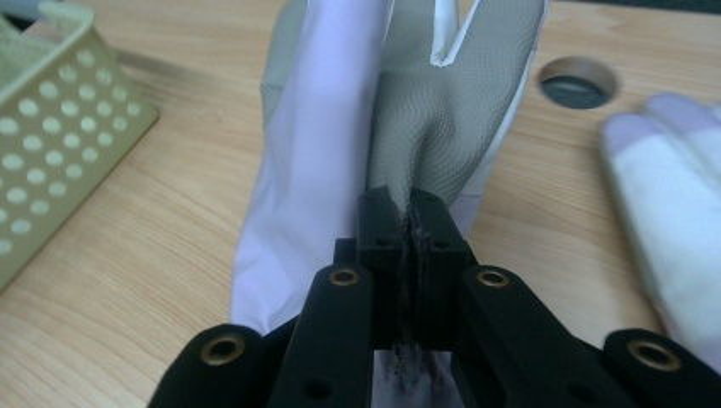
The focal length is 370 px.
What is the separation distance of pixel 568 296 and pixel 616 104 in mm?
134

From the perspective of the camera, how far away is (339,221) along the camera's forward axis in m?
0.099

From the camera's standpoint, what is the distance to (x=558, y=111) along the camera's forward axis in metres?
0.236

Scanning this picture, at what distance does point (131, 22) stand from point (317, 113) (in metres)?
0.387

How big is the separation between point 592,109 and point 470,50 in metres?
0.160

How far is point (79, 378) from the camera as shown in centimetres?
20.0

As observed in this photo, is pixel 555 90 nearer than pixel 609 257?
No

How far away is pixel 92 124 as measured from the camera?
250mm

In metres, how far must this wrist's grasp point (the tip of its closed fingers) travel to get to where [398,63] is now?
0.053

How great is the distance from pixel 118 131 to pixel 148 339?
0.154 m

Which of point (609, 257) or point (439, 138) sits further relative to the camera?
point (609, 257)

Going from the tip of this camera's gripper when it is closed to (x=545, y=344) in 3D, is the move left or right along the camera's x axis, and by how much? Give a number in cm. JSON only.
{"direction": "right", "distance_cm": 1.8}

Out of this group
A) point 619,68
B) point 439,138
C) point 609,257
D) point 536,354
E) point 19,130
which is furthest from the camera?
point 619,68

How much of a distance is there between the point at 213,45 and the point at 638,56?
33.6 cm

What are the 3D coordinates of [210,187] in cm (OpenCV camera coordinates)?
(-10.2, -1.1, 25.2)

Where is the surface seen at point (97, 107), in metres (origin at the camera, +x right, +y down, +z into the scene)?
(-0.178, -0.065, 0.249)

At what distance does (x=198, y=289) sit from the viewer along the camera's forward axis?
0.707 ft

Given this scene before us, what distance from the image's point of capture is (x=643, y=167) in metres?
0.175

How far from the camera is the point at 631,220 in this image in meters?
0.173

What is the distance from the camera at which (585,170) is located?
0.212 metres

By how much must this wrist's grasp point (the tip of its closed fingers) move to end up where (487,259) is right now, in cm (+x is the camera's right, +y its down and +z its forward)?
(5.9, 2.3, 8.3)

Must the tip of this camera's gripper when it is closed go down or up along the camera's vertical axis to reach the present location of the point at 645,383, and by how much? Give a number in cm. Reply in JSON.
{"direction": "down", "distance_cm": 1.7}

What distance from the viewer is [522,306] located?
6.1 cm

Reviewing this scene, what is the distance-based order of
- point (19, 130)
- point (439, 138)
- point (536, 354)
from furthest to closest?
point (19, 130)
point (439, 138)
point (536, 354)

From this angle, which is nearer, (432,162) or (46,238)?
(432,162)

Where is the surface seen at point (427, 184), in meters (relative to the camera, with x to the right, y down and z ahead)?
(0.020, -0.006, 0.107)

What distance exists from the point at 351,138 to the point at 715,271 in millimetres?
155
